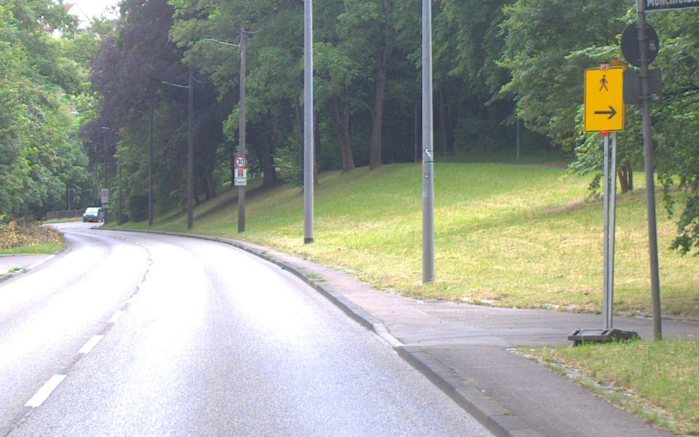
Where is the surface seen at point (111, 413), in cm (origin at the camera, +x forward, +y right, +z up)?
(1591, -182, -148)

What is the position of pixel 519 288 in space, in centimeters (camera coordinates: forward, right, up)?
(3239, 262, -108)

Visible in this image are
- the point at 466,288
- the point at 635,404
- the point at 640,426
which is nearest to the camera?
the point at 640,426

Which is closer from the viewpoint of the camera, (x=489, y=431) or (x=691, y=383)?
(x=489, y=431)

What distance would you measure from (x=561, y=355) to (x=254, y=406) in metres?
4.59

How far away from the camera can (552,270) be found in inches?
1426

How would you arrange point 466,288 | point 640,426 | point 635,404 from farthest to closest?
point 466,288, point 635,404, point 640,426

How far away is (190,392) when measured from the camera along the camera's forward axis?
1757 centimetres

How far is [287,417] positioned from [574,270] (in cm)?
2123

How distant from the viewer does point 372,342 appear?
23.7 metres

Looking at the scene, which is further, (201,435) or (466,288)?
(466,288)

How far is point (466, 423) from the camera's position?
14.8m

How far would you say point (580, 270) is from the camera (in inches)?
1381

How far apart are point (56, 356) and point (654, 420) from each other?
374 inches

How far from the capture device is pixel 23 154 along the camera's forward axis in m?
74.2

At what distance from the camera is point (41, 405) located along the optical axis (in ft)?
53.8

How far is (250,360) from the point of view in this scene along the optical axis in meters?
21.0

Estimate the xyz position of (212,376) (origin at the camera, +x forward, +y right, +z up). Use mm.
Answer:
(19269, -1265, -1449)

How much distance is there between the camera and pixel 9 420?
15299 millimetres

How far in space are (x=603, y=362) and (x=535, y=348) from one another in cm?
296

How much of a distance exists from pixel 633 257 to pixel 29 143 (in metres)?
39.5

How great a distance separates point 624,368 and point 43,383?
200 inches
